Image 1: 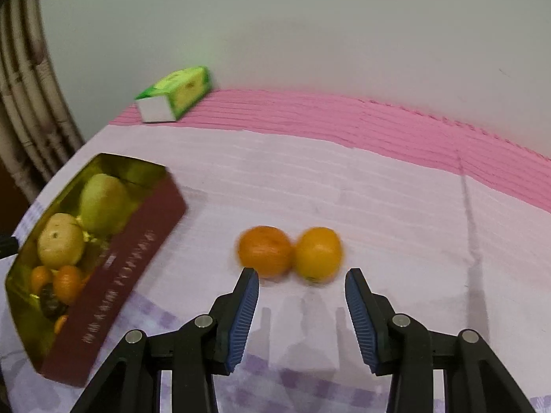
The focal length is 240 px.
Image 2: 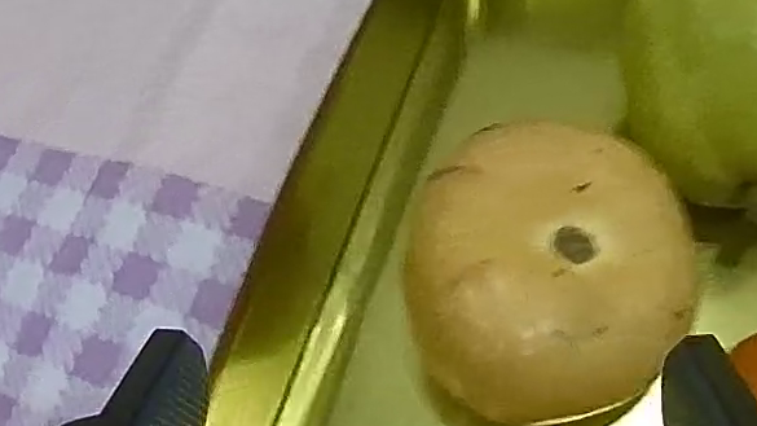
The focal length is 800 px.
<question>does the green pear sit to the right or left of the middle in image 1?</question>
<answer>Left.</answer>
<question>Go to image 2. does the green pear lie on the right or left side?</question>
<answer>Right.</answer>
